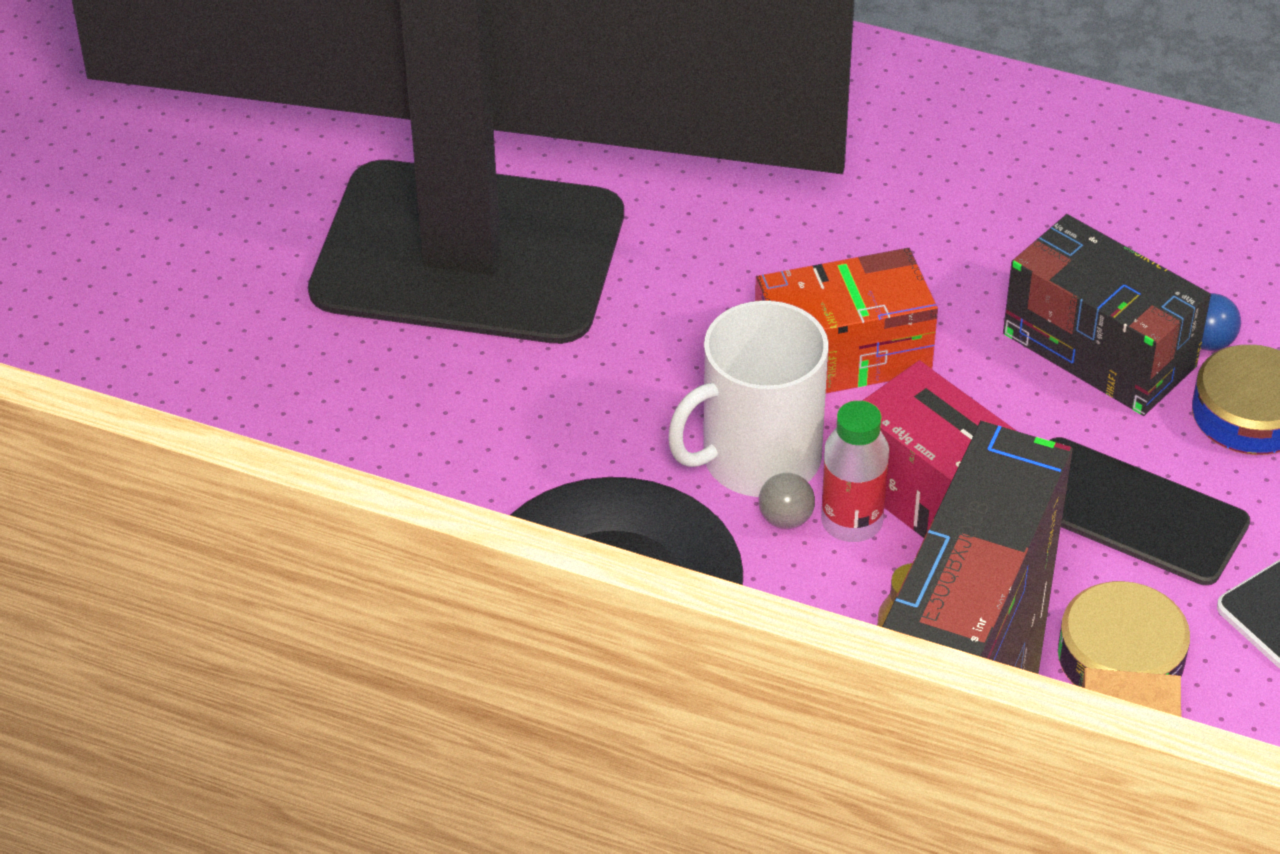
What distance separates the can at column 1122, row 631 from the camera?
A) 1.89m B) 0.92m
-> A
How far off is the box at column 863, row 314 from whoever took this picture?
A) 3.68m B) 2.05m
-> B
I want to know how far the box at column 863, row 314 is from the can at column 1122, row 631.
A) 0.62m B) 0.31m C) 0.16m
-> B
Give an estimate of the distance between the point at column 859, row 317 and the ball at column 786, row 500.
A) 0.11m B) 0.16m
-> B
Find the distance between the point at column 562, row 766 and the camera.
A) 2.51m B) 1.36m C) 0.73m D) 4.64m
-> B
